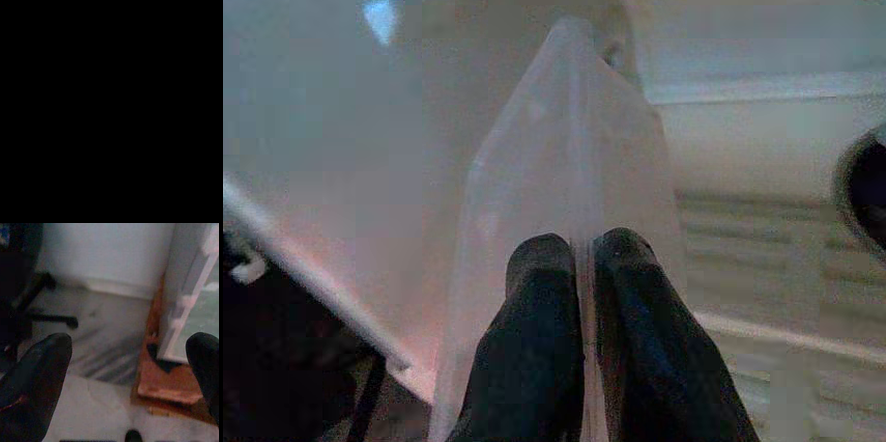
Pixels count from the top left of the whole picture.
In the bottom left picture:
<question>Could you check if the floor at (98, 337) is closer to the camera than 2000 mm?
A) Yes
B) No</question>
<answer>A</answer>
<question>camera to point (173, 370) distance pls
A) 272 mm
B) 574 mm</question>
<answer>B</answer>
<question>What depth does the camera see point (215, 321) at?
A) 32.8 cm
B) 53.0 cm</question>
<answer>B</answer>
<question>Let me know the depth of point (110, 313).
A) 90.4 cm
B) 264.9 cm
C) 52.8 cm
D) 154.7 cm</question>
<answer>A</answer>
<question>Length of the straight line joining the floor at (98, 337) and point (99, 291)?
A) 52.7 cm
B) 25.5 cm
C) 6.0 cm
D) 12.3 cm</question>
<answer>B</answer>
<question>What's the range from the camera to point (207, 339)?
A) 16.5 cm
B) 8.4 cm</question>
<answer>B</answer>
